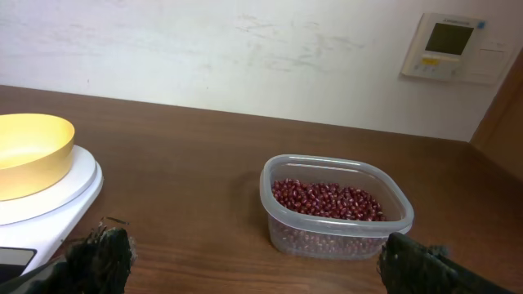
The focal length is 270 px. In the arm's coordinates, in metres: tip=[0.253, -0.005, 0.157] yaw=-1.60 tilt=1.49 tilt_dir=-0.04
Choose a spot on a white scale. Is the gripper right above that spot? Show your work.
White scale: at (41, 216)
Where the gripper would land: below the image
Offset right in the image ≈ -0.206 m
Offset up in the image ≈ 0.130 m
Image right, in the arm's axes = (cos(yaw), sin(yaw)) = (cos(-1.60), sin(-1.60)) = (-0.029, -1.000)
Image up, in the arm's axes = (-sin(yaw), cos(yaw)) = (1.000, -0.029)
Move = offset right × image right + offset up × image up = -0.206 × (-0.029, -1.000) + 0.130 × (1.000, -0.029) = (0.136, 0.202) m
New position = tip + move = (0.253, -0.005) + (0.136, 0.202) = (0.389, 0.197) m
Distance to move = √(0.136² + 0.202²) = 0.244 m
Lined up (within 0.02 m)? 0.244 ≥ 0.02, so no
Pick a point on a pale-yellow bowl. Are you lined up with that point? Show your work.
Pale-yellow bowl: at (37, 135)
Where the gripper would land: below the image
Offset right in the image ≈ -0.265 m
Offset up in the image ≈ 0.219 m
Image right, in the arm's axes = (cos(yaw), sin(yaw)) = (cos(-1.60), sin(-1.60)) = (-0.029, -1.000)
Image up, in the arm's axes = (-sin(yaw), cos(yaw)) = (1.000, -0.029)
Move = offset right × image right + offset up × image up = -0.265 × (-0.029, -1.000) + 0.219 × (1.000, -0.029) = (0.227, 0.259) m
New position = tip + move = (0.253, -0.005) + (0.227, 0.259) = (0.480, 0.254) m
Distance to move = √(0.227² + 0.259²) = 0.344 m
Lined up (within 0.02 m)? 0.344 ≥ 0.02, so no
